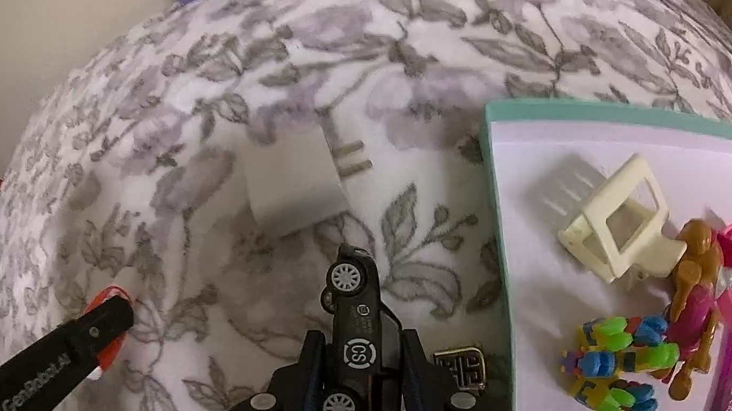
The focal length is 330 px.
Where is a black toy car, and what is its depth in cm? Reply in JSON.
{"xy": [360, 405], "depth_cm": 9.2}
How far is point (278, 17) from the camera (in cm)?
22.1
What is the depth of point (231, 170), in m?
0.183
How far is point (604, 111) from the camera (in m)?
0.116
